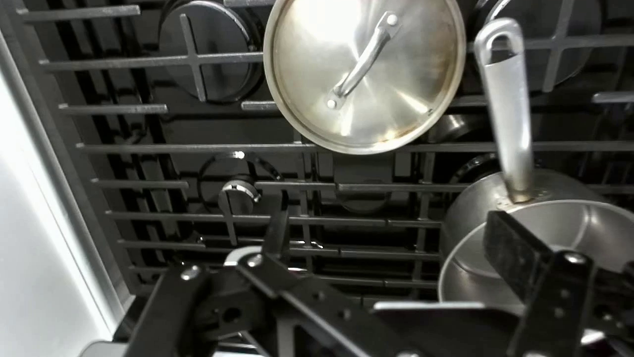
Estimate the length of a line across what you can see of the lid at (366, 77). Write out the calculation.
Physical size ~ 19.1 cm
Opposite edges: (266, 77), (461, 77)
Size in pixels = 461 - 266 = 195 px
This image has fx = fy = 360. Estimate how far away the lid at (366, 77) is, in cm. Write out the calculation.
Distance from the camera = focal length * physical size / size in pixels = 360 * 19.1 / 195 = 35.3 cm
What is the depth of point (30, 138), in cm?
45.7
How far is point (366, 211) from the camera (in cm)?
45.6
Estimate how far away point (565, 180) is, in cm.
33.2
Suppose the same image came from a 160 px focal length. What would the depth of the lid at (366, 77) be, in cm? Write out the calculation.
Distance from the camera = focal length * physical size / size in pixels = 160 * 19.1 / 195 = 15.7 cm
